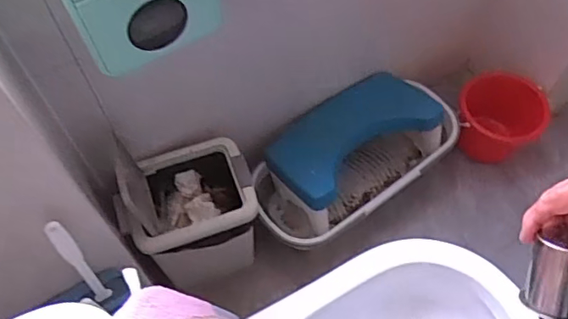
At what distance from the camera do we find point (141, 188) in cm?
104.3

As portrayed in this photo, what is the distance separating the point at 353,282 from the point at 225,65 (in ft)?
2.246

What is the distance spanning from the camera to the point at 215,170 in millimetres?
1087

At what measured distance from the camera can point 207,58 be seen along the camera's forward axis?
4.132 feet

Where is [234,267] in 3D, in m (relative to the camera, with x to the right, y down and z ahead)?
(-0.120, 0.261, 1.244)

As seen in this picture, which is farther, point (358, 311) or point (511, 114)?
point (511, 114)

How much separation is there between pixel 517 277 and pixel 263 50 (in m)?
0.832

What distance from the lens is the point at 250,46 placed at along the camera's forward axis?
127.0 cm

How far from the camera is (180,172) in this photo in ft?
3.585

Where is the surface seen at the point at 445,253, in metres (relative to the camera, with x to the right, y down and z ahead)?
(0.269, 0.156, 0.857)

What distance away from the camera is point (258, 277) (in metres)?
1.247

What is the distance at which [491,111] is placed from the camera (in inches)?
53.49

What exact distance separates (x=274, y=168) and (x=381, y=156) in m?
0.344

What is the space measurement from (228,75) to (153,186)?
1.293 feet

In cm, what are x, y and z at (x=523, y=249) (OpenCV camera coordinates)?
(58.0, 21.9, 124.7)

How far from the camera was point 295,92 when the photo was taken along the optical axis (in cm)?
148.5

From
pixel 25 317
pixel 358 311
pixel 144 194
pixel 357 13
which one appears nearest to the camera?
pixel 25 317

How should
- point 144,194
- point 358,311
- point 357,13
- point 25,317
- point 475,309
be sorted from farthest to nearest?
point 357,13, point 144,194, point 358,311, point 475,309, point 25,317

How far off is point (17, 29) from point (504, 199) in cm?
114.1

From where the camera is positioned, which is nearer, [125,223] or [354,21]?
[125,223]

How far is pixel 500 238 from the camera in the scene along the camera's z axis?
1.267m

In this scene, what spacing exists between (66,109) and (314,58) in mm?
717

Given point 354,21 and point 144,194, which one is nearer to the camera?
point 144,194
